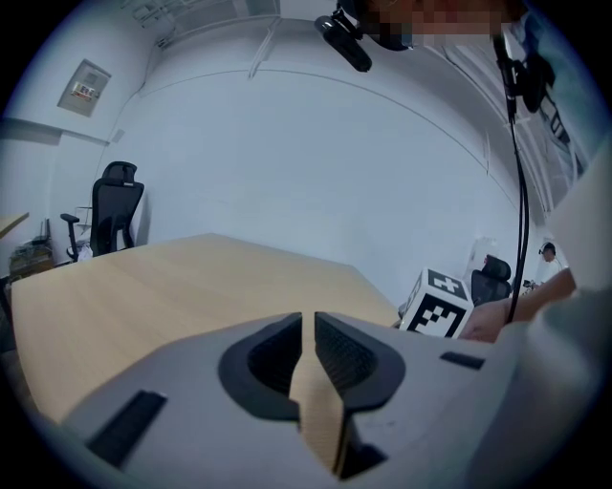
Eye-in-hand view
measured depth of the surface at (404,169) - 76 cm
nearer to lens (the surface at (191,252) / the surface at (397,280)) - the surface at (191,252)
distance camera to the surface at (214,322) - 24 cm
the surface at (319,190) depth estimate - 78 cm
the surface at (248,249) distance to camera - 72 cm
